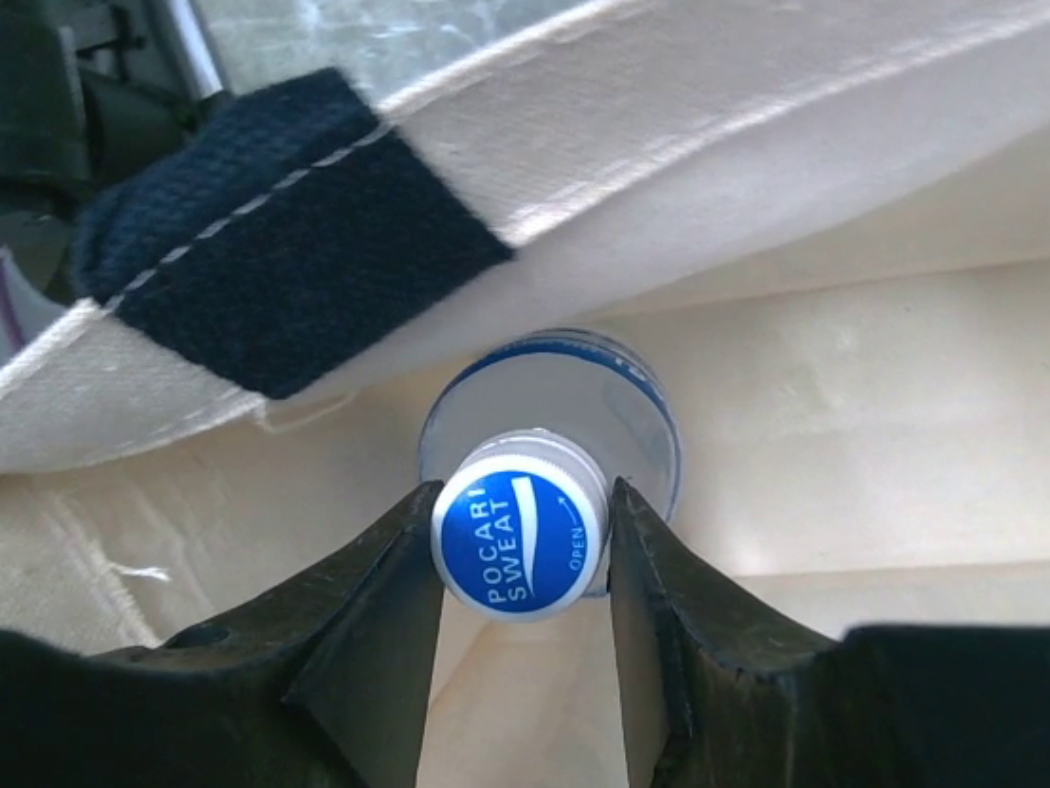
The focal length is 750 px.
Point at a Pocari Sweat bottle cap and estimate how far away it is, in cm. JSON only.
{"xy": [520, 514], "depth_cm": 12.5}
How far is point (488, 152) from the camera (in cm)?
8.1
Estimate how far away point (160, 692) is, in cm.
4.4
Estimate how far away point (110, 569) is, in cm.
11.6
